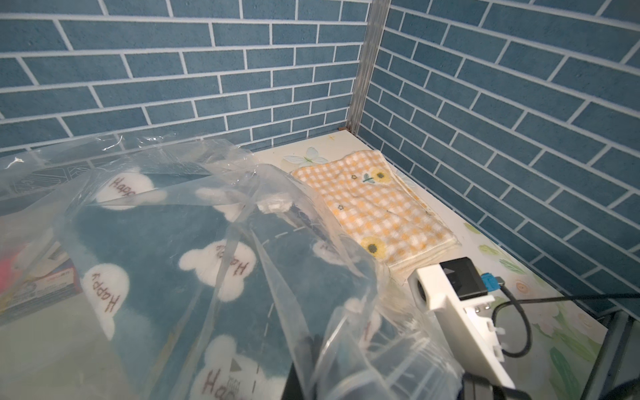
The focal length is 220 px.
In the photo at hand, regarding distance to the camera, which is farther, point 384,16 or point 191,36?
point 384,16

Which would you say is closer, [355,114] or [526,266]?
[526,266]

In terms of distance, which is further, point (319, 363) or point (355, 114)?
point (355, 114)

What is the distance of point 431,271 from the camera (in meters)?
0.199

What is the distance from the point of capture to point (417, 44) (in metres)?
0.529

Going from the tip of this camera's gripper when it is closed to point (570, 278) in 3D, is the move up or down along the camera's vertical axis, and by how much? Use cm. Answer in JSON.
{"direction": "down", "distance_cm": 6.9}

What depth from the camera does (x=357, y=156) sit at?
1.891 ft

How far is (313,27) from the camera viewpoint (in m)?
0.510

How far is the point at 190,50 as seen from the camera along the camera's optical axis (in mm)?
415

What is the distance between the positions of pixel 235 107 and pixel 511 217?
0.664 metres

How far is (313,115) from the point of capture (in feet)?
2.174

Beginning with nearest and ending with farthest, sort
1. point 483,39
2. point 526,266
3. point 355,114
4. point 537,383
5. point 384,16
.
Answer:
point 537,383, point 483,39, point 526,266, point 384,16, point 355,114

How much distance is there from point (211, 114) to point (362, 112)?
45.6 cm

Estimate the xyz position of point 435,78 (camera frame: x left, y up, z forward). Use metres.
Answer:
(-0.284, 0.293, 0.520)

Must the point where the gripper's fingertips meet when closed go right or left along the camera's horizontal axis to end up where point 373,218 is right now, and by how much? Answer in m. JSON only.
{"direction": "right", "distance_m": 0.120}

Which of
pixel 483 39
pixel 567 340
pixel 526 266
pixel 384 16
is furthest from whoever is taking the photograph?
pixel 384 16

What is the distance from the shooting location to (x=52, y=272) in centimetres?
32.2

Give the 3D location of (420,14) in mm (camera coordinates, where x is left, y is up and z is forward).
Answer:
(-241, 418, 503)

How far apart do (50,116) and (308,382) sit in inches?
21.35

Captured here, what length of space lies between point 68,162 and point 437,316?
0.615 meters

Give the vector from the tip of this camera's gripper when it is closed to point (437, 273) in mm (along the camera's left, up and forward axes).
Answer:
(-106, 2, 96)

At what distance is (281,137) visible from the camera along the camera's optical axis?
642mm

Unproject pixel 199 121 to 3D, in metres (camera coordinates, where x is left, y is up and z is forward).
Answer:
(0.254, 0.192, 0.497)

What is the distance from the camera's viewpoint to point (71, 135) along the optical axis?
386mm

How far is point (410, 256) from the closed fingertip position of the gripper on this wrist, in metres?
0.351

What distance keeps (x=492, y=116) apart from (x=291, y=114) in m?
0.462

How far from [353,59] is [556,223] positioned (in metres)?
0.584
